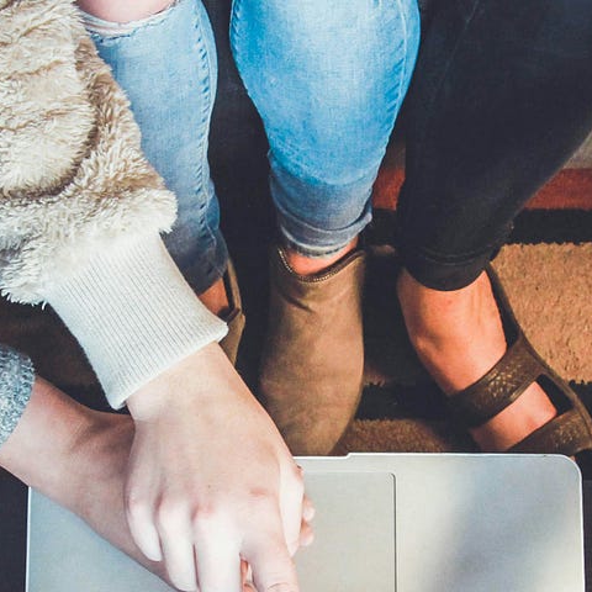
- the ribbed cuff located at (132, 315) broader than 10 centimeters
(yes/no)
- No
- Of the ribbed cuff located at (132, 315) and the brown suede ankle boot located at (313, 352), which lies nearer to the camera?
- the ribbed cuff
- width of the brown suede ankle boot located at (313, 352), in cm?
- My estimate is 7.6 centimeters.
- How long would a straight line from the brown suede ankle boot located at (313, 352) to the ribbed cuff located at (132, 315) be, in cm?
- The distance is about 36.1 centimeters.
